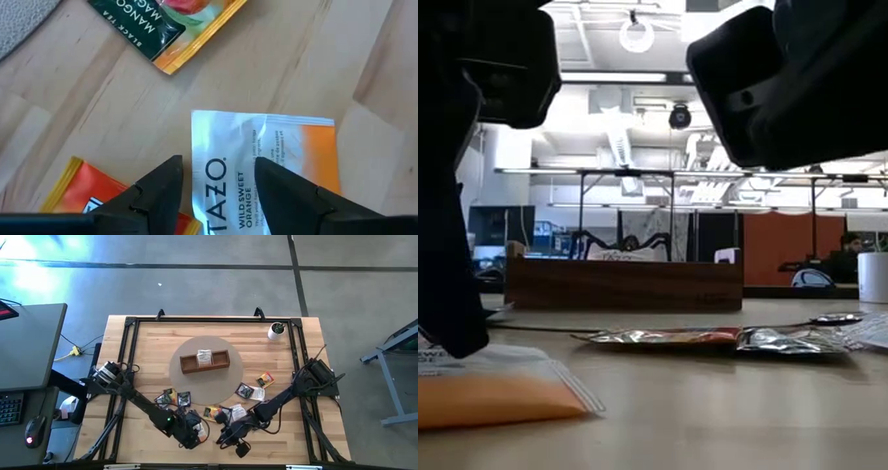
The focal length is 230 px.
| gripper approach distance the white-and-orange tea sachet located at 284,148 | 0.7 centimeters |
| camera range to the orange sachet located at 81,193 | 9.1 centimeters |
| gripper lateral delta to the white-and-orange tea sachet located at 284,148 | 3.1 centimeters to the right |
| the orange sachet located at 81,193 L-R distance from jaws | 5.9 centimeters to the left |
